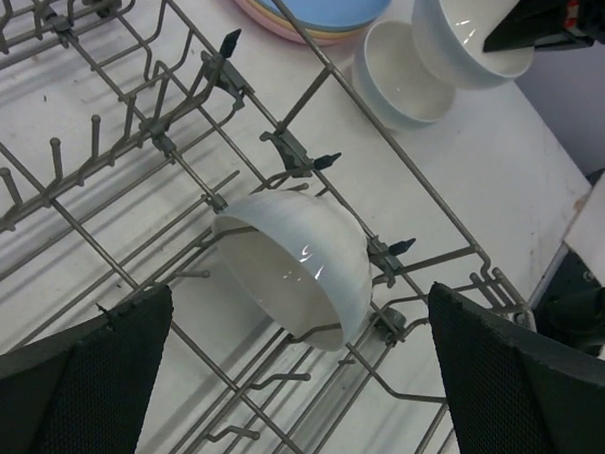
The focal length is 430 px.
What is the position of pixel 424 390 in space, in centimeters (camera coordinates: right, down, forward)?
(11.9, 15.7, 40.3)

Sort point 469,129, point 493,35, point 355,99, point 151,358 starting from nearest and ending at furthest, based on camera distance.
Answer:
point 151,358 → point 355,99 → point 493,35 → point 469,129

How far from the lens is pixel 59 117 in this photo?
330 millimetres

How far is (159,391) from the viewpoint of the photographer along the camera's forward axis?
301 mm

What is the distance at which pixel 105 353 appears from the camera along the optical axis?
9.9 cm

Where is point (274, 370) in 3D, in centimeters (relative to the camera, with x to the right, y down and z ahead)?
(-2.2, 11.4, 34.0)

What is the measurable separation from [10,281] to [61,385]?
9.80 inches

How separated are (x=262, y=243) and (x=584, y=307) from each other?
1.292ft

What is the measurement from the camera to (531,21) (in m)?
0.38

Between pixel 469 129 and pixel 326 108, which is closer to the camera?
pixel 326 108

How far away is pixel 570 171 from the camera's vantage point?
639 millimetres

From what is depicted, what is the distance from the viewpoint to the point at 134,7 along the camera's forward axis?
0.39 metres

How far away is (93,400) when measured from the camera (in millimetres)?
93

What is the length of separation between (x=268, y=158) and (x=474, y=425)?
32.9cm

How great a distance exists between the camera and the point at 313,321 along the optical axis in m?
0.30

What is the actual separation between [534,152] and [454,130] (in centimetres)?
16.3

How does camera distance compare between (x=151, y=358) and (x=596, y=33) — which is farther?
(x=596, y=33)

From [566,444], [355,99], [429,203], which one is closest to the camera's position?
[566,444]

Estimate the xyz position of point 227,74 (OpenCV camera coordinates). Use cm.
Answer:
(-5.3, -11.0, 31.1)

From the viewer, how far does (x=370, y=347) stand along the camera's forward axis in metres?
0.39

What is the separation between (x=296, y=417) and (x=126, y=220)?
8.05 inches

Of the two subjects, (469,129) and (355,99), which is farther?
(469,129)

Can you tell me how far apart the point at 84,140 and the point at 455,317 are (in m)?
0.32
